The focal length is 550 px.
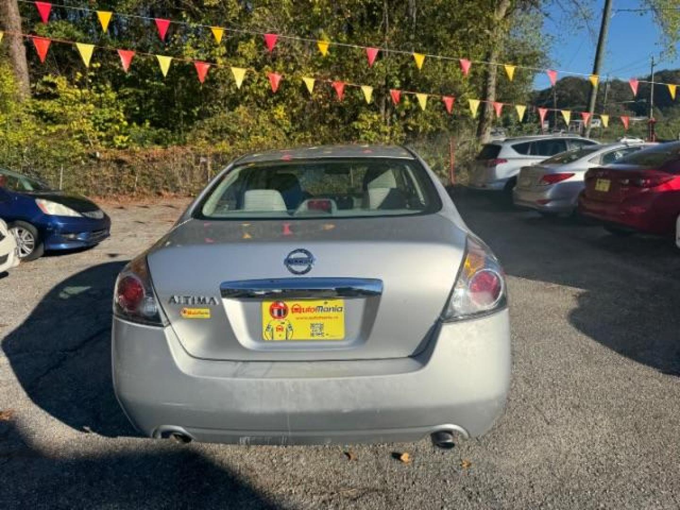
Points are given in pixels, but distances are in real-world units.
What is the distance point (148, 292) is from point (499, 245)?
6.45m

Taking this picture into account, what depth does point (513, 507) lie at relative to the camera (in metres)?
2.30

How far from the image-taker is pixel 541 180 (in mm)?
9352

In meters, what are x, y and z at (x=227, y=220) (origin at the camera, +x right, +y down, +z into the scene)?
(-0.57, -0.18, 2.76)

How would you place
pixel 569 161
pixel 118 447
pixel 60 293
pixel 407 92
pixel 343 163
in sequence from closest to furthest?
1. pixel 118 447
2. pixel 343 163
3. pixel 60 293
4. pixel 569 161
5. pixel 407 92

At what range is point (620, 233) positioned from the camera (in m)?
7.88

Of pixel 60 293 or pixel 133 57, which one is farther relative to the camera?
pixel 133 57

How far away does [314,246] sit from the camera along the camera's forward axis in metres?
2.20

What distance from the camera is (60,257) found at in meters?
7.47

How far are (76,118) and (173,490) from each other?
49.1 feet

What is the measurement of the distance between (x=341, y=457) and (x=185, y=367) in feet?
3.23

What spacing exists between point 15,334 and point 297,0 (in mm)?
14315

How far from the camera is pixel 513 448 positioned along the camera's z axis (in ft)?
8.95

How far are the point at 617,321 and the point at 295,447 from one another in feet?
10.2

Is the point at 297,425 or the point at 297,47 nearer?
the point at 297,425

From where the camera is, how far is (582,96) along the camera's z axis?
41.0 metres

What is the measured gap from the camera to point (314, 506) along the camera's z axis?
2.34m

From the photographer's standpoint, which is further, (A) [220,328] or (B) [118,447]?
(B) [118,447]

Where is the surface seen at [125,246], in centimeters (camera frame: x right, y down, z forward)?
(-323, -13, 823)

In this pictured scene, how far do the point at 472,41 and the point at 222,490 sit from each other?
1605 cm

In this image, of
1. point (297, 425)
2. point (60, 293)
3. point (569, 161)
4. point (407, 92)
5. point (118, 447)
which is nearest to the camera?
point (297, 425)

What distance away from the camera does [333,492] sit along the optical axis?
243 cm

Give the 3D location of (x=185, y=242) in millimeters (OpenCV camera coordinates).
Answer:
(-679, -57, 2398)
